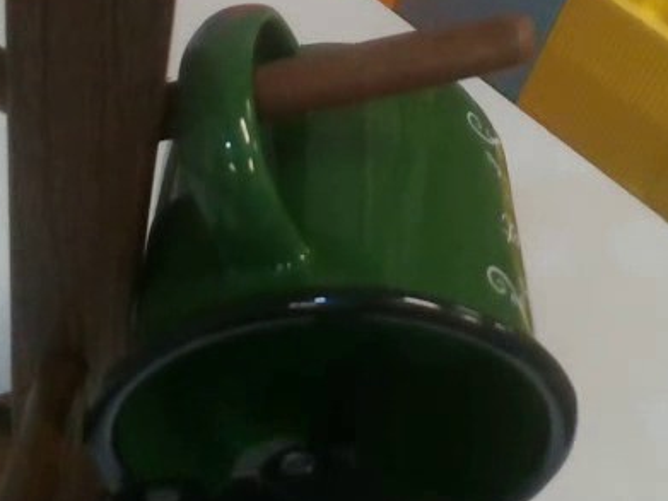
Q1. What is the depth value of the spot at pixel x=163, y=98? (Unit: inches)
A1. approximately 6.7 in

Q2. Camera-to-spot at pixel x=64, y=395 range? (Unit: inches)
A2. approximately 8.3 in

Q3. How much distance separates the camera from the spot at pixel x=89, y=91? (Unit: inches)
A3. approximately 6.4 in

